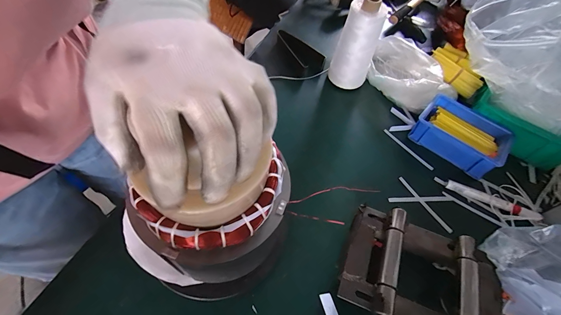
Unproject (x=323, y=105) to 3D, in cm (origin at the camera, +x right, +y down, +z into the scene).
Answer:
(9.2, -11.0, 57.9)

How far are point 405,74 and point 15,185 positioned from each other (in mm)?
694

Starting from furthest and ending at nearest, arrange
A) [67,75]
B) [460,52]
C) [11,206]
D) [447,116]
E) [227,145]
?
[460,52] → [447,116] → [11,206] → [67,75] → [227,145]

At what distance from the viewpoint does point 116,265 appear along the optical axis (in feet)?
1.14

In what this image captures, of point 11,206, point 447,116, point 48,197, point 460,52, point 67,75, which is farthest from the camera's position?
point 460,52

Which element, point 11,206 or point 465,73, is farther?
point 465,73

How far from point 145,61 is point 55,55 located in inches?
9.77

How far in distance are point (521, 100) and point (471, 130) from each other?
0.08 meters

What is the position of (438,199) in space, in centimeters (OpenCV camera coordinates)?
(25.9, 6.8, 44.8)

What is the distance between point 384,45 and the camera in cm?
61.2

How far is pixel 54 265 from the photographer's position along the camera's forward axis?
482 mm

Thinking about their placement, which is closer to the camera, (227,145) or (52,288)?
(227,145)

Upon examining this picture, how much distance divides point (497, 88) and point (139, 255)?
0.62 metres

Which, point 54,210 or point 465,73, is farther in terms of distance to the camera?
point 465,73

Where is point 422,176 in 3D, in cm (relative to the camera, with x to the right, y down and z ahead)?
(24.7, 3.3, 47.4)

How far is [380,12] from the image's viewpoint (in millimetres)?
464

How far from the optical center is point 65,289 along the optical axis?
12.95 inches

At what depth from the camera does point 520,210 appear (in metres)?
0.43

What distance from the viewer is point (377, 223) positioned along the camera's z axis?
15.34 inches

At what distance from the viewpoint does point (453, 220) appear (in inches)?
16.86

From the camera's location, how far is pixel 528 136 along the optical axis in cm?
45.0

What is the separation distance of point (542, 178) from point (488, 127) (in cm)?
13.0

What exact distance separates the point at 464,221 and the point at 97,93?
0.50 m
